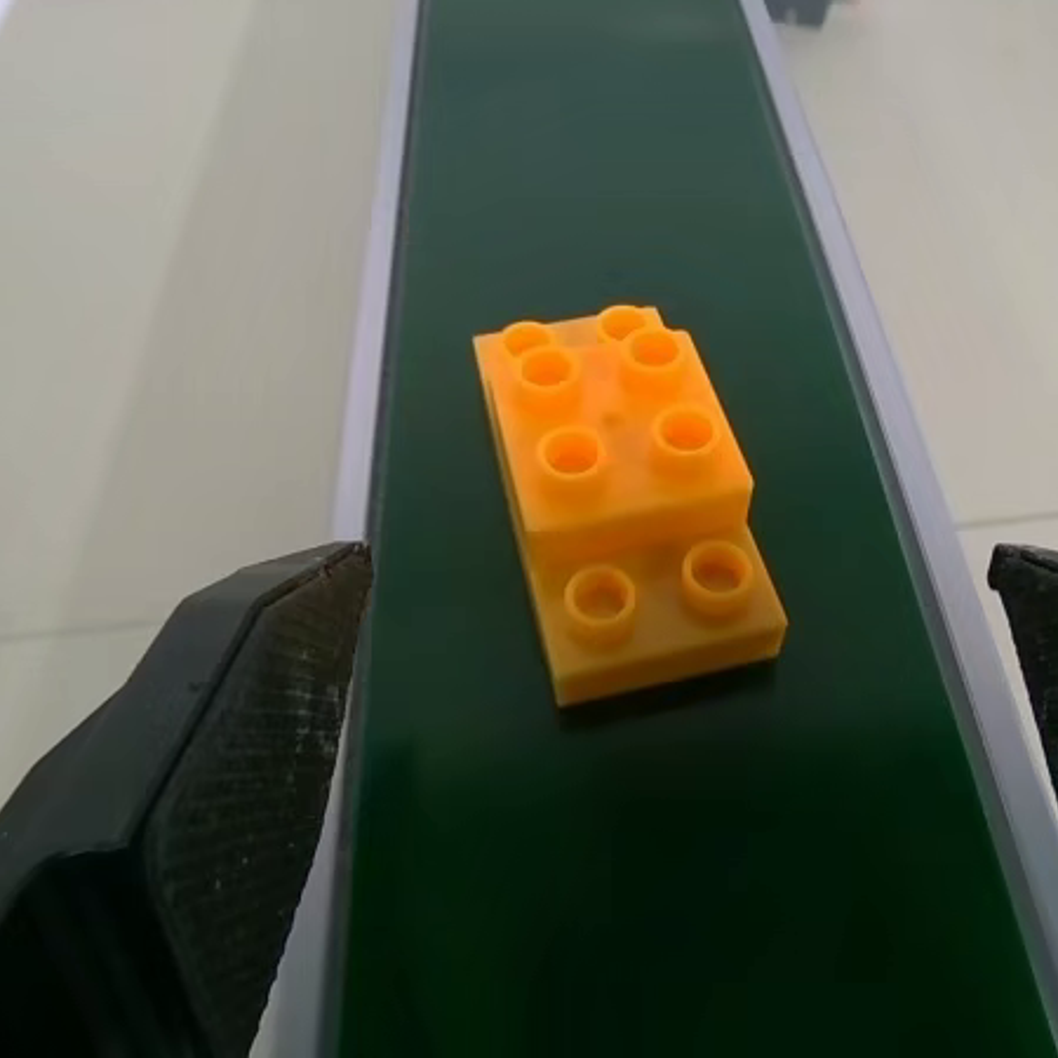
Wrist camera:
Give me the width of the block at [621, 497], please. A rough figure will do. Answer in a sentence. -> The width across the block at [621, 497] works out to 1 in.
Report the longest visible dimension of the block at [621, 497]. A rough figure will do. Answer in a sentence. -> In the real world, the longest dimension of the block at [621, 497] is about 2 in.
